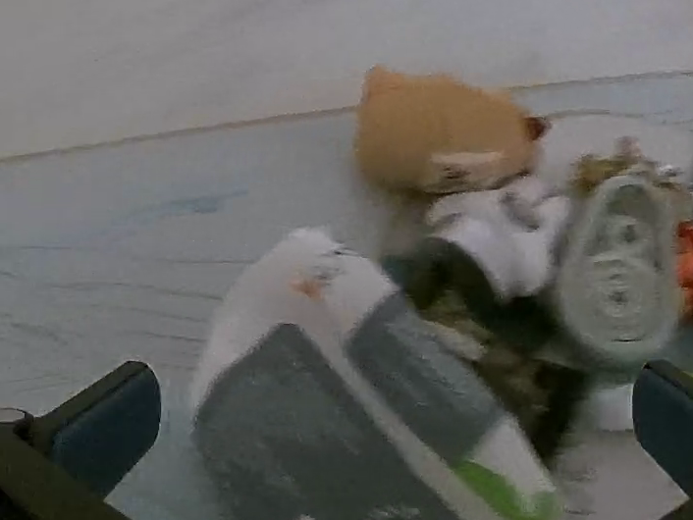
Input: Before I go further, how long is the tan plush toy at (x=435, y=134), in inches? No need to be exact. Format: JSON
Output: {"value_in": 3}
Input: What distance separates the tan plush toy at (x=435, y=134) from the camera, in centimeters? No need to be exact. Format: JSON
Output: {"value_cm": 28}
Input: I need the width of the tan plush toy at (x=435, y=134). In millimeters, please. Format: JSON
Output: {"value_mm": 46}
